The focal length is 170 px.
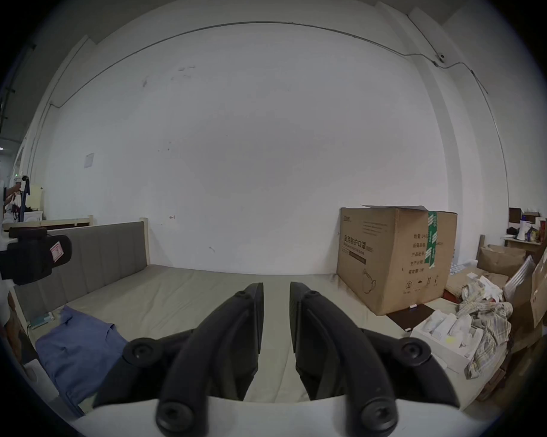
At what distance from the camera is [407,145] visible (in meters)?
1.13

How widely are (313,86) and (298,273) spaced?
59.47 inches

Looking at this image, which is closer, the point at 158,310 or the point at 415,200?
the point at 158,310

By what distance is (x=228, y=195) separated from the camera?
115.6cm

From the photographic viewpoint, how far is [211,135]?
1129 millimetres

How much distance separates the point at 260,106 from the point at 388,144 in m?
1.10

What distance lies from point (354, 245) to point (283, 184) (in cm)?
61.7

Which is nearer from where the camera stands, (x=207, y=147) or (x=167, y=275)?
(x=167, y=275)

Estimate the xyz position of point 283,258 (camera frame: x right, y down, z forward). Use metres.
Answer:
(0.072, 0.282, 1.182)

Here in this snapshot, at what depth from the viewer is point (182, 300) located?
0.70 m

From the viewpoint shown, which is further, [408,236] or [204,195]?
[204,195]

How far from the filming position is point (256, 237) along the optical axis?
1.17m

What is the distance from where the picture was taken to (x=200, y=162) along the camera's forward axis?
1.14 meters

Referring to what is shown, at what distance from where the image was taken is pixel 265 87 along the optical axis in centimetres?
110.7

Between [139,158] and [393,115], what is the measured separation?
91.41 inches

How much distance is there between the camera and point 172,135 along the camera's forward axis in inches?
44.14

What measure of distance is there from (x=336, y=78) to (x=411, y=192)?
3.993ft

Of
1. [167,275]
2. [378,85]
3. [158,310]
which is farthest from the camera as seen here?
[378,85]

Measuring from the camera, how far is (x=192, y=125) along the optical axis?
112.1 cm

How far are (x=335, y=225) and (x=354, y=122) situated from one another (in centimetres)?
85.4

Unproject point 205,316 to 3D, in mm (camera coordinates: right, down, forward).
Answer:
(-287, 418, 608)

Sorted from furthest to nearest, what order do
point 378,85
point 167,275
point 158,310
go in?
point 378,85 → point 167,275 → point 158,310

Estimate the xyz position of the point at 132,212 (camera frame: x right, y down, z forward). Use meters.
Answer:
(-1.217, -0.046, 1.135)
